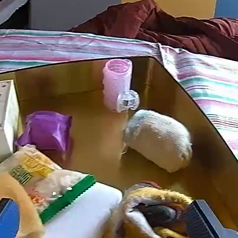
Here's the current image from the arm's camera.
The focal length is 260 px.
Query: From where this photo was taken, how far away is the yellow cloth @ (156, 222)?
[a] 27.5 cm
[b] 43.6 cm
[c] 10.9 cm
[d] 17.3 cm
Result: [d]
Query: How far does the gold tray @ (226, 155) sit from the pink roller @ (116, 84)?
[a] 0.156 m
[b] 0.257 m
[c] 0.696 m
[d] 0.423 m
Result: [a]
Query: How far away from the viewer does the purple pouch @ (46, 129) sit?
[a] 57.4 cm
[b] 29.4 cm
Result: [b]
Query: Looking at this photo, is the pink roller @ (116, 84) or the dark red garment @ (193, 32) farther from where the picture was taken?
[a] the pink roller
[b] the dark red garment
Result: [b]
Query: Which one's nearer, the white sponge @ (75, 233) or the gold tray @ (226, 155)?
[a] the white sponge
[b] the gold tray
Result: [a]
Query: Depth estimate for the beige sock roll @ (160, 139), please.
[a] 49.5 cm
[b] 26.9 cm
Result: [b]
